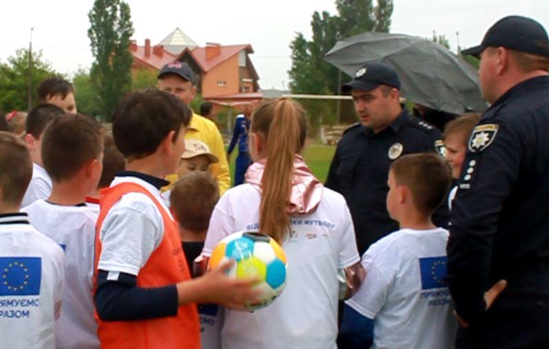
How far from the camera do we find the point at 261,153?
4001 mm

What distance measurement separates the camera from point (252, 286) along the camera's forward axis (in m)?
3.08

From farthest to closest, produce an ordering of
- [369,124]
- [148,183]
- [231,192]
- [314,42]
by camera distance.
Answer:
1. [314,42]
2. [369,124]
3. [231,192]
4. [148,183]

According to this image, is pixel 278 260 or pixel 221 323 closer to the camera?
pixel 278 260

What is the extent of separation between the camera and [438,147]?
18.0 feet

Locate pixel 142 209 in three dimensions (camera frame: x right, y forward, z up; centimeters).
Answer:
(-52, 307, -14)

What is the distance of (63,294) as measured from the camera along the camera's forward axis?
11.3 ft

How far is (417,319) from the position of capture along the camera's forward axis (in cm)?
405

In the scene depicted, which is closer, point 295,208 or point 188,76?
point 295,208

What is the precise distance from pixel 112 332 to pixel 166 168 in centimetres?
72

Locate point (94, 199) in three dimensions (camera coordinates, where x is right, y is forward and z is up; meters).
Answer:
(-0.94, 4.08, -0.13)

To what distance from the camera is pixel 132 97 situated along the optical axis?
134 inches

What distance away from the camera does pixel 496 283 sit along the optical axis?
145 inches

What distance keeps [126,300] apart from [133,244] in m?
0.22

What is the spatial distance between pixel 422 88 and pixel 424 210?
4.27 m

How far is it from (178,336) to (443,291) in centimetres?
158

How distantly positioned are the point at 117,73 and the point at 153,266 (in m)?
63.2

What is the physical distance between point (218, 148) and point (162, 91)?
2909 millimetres

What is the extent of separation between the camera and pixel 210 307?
408 centimetres

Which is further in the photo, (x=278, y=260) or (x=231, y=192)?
(x=231, y=192)

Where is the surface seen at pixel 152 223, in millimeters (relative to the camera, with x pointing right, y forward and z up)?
(-482, 3089, -194)

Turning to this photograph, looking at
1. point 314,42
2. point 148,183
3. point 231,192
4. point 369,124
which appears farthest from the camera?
point 314,42

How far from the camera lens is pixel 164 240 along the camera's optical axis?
10.4ft
